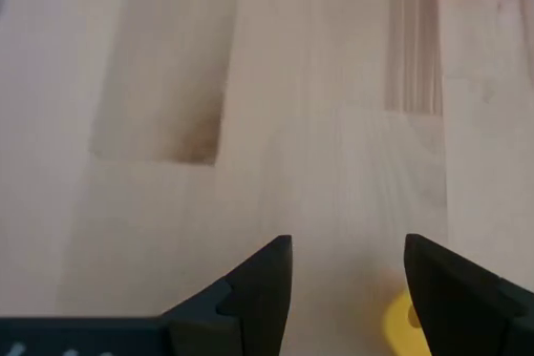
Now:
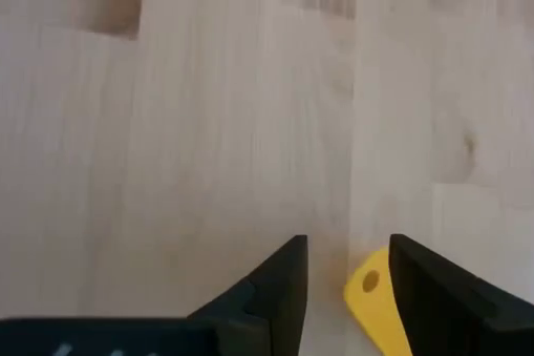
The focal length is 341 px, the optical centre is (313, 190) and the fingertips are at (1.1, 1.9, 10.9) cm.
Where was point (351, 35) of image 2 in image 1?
[440, 132]
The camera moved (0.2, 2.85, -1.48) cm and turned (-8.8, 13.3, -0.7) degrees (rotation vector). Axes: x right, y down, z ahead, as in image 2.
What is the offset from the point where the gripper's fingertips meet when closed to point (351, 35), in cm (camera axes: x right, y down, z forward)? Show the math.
Match in image 1: (440, 132)
Lens distortion: small
With the camera's turn undone = (440, 132) rotated by (8.8, -13.3, 0.7) degrees = (359, 82)
Disparity in y = 82 - 35 = 47 px
Pixels from centre = 82 - 190 = -108 px
Depth = (focal length * move down - pixels from centre * move ahead) / disparity = (341 * 2.85 - (-108) * (-1.48)) / 47 = (971.85 - 159.84) / 47 = 812.01 / 47 = 17.3 cm
Right of the camera = (x - centre x) * depth / focal length = (351 - 313) * 17.3 / 341 = 1.9 cm
Down from the camera = (y - centre y) * depth / focal length = (35 - 190) * 17.3 / 341 = -7.9 cm
From the fingertips = (right, down, depth) - fingertips = (1.9, -7.9, 17.3) - (1.1, 1.9, 10.9) = (0.8, -9.8, 6.4) cm
If I closed now, would that point be between the fingertips? no
